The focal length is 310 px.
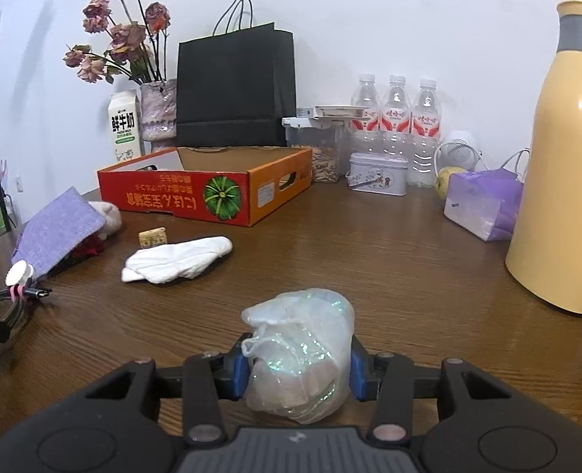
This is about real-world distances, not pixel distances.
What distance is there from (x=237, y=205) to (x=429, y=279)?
0.24 meters

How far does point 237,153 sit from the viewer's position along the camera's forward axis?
61.0 cm

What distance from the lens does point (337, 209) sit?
1.488ft

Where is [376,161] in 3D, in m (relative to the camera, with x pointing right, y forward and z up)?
(0.147, 0.521, 0.133)

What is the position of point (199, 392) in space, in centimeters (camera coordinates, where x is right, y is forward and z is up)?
(-2.4, 7.0, -3.9)

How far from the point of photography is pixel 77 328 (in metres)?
0.21

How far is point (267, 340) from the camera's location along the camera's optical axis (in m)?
0.11

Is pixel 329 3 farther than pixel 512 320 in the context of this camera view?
Yes

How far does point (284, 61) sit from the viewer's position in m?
0.57

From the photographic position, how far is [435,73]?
0.53 metres

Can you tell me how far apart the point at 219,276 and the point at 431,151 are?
48.1cm

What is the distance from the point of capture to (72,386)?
0.15 meters

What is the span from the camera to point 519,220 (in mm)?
270

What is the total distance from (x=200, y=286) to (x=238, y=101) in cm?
45.1

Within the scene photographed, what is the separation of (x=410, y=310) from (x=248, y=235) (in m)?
0.21

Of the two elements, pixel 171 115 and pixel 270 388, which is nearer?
pixel 270 388

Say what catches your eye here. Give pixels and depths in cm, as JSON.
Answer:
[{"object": "shiny translucent bag", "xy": [300, 355], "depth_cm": 10.6}]

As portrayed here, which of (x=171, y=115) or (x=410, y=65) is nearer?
(x=410, y=65)
